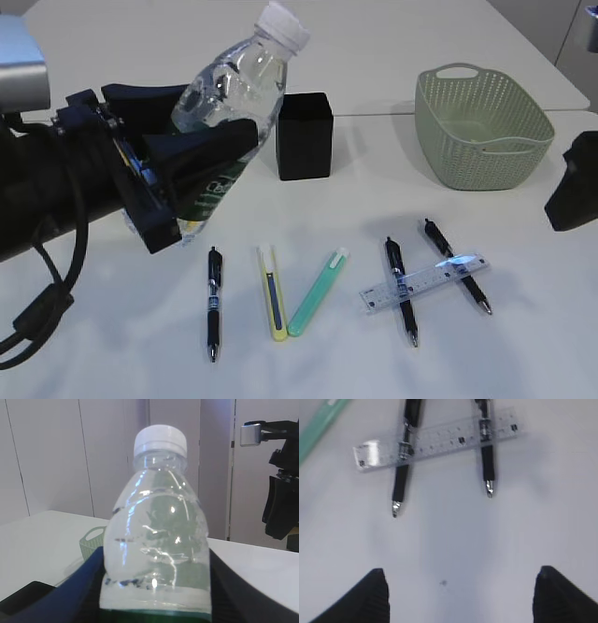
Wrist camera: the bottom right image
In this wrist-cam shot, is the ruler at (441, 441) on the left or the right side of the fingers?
left

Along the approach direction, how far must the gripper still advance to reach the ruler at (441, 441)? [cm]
20.8

